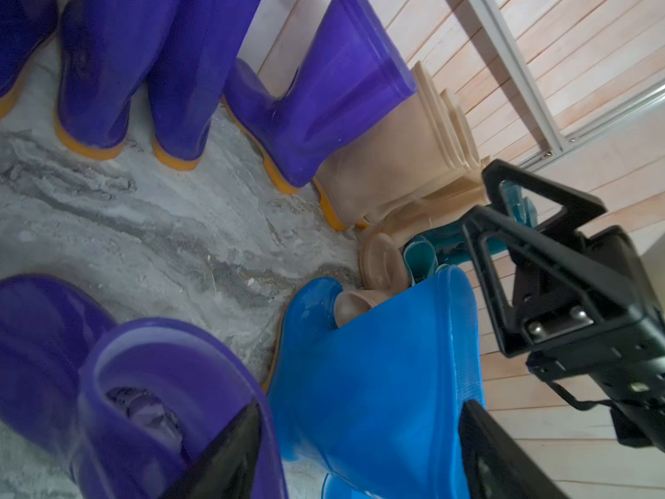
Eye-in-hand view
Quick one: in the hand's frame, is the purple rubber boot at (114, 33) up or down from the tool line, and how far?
up 5.1 inches
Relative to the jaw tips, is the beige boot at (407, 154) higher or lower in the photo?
higher
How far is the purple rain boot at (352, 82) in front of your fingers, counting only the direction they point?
13.2 inches
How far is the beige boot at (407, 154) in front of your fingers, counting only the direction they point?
14.6 inches
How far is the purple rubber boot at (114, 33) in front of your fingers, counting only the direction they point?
7.2 inches
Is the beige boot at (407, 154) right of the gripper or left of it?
right
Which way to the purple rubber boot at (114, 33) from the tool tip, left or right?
left
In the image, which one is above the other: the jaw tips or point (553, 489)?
the jaw tips
